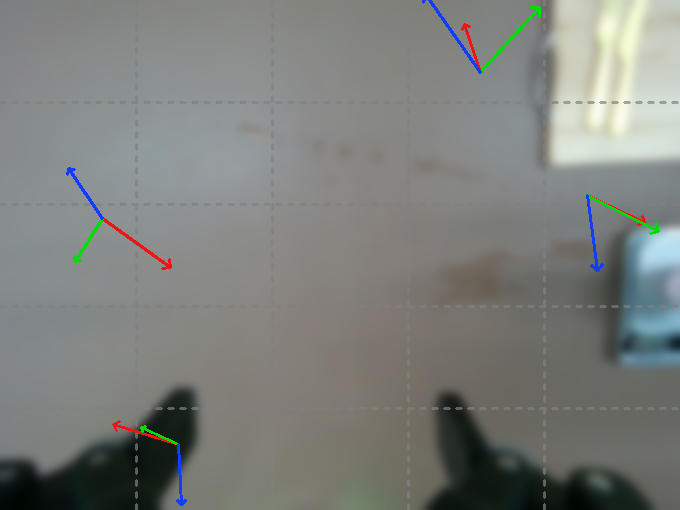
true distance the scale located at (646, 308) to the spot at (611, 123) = 26 centimeters
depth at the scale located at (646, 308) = 57 centimeters
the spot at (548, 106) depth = 55 centimeters
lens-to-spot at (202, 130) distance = 58 centimeters
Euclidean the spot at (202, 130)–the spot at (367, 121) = 23 centimeters
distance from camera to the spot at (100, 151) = 58 centimeters
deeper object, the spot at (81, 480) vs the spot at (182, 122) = The spot at (182, 122)
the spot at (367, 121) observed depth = 57 centimeters
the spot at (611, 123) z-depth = 55 centimeters
